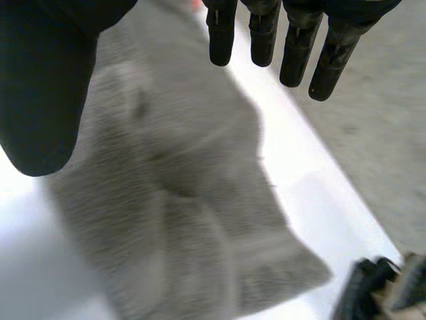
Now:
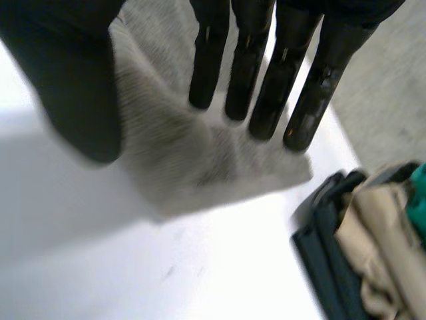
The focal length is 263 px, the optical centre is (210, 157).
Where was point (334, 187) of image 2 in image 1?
[364, 283]
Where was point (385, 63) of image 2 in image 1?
[388, 131]
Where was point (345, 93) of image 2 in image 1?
[355, 159]
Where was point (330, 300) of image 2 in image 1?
out of view
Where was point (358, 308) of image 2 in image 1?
out of view
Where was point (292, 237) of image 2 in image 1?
out of view
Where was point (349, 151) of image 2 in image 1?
[369, 216]
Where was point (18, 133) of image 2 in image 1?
out of view
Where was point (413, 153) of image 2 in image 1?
out of view
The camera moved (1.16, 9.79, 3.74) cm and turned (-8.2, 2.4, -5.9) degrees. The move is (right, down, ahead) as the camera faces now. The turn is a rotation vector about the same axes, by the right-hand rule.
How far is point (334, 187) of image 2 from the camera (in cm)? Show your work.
In image 1: (364, 283)
Lens distortion: small
Without the rotation = (364, 283) rotated by (8.2, -2.4, 5.9) degrees = (331, 250)
Disparity in y = 250 - 187 = 63 px
Pixels from centre = 250 - 157 = 93 px
Depth = (focal length * move down - pixels from centre * move ahead) / disparity = (263 * 9.79 - 93 * 3.74) / 63 = (2574.77 - 347.82) / 63 = 2226.95 / 63 = 35.3 cm
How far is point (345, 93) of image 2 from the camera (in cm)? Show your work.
In image 1: (355, 159)
Lens distortion: small
Without the rotation = (355, 159) rotated by (8.2, -2.4, 5.9) degrees = (343, 136)
Disparity in y = 136 - 93 = 43 px
Pixels from centre = 136 - 157 = -21 px
Depth = (focal length * move down - pixels from centre * move ahead) / disparity = (263 * 9.79 - (-21) * 3.74) / 43 = (2574.77 - (-78.54)) / 43 = 2653.31 / 43 = 61.7 cm
